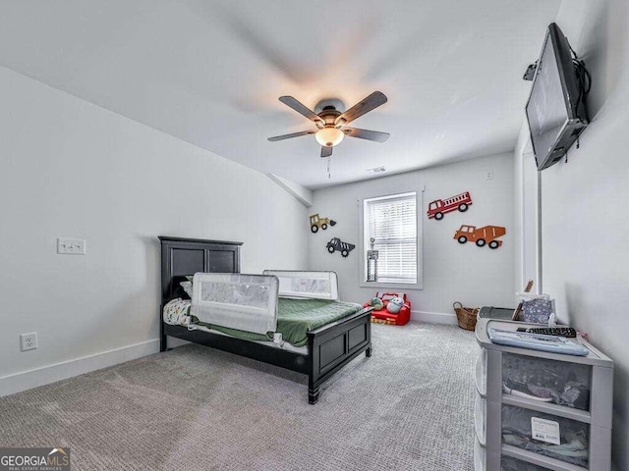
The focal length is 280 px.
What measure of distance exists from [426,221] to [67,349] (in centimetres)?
464

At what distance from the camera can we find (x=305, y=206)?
5762 millimetres

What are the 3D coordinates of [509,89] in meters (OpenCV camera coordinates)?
(1.68, -1.26, 2.42)

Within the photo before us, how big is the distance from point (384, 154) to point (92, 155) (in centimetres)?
333

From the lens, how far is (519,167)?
3.29 meters

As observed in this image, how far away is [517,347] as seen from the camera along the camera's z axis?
43.8 inches

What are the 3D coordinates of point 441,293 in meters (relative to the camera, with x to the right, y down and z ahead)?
(1.97, 0.91, 4.34)

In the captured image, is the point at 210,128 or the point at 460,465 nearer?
the point at 460,465

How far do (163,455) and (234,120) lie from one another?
9.09ft

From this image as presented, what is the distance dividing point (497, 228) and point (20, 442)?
197 inches

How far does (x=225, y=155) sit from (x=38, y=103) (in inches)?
74.7

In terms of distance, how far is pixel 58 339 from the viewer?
2381 mm

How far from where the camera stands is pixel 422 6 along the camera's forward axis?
1.63 metres

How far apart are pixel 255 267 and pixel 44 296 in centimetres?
249

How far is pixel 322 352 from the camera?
2.14 m

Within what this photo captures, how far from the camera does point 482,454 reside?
120 cm

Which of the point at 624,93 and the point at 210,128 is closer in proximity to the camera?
the point at 624,93

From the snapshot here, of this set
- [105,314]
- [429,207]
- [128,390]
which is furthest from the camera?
[429,207]

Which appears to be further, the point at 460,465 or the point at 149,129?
the point at 149,129

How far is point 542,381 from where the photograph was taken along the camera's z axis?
3.67 ft

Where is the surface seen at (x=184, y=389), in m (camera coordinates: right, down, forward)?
(-1.03, 1.22, 2.21)

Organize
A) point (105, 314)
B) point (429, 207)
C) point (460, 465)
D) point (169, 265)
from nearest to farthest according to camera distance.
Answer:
point (460, 465) < point (105, 314) < point (169, 265) < point (429, 207)

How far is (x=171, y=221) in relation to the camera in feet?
10.8
